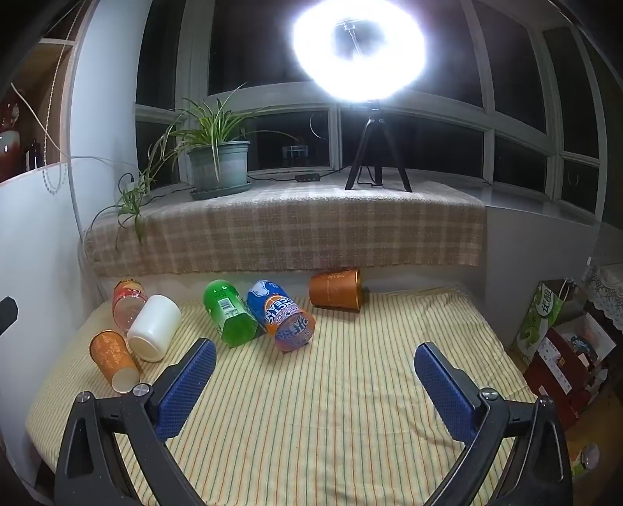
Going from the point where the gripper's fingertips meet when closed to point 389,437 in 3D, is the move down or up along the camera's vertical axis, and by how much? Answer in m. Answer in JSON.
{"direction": "down", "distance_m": 0.146}

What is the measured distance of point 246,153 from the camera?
0.494 m

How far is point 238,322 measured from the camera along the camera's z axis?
33.5cm

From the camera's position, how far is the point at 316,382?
0.936 ft

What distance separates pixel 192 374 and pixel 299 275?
14.37 inches

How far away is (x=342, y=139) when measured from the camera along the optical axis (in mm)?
1018

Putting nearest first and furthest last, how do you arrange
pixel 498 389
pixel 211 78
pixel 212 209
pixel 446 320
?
pixel 498 389 → pixel 446 320 → pixel 212 209 → pixel 211 78

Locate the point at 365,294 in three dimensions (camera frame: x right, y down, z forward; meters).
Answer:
(0.101, 0.049, 0.462)

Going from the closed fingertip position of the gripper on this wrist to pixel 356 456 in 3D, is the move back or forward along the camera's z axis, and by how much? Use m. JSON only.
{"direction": "forward", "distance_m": 0.059}

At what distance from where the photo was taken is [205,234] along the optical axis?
0.412m

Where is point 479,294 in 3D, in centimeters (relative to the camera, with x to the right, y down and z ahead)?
(39.9, 6.0, 47.6)

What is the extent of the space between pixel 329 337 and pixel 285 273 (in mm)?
149

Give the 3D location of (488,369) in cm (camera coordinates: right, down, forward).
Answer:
(25.4, 14.6, 25.7)

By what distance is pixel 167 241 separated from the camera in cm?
41.5

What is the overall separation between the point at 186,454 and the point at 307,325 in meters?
0.243

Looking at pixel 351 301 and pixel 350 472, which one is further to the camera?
pixel 351 301

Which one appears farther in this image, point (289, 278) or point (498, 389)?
point (289, 278)

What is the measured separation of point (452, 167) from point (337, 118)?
681 millimetres

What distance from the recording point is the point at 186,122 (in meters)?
0.901

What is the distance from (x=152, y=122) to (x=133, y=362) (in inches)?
37.13

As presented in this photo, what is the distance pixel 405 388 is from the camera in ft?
0.858

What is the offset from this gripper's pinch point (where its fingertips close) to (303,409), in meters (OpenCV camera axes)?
(-0.014, 0.129, 0.119)

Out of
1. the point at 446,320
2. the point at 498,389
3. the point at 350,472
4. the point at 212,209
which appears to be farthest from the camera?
the point at 212,209

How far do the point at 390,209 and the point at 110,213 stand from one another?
71.6cm

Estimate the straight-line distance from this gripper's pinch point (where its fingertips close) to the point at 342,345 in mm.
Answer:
234

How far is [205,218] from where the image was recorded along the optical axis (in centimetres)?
39.8
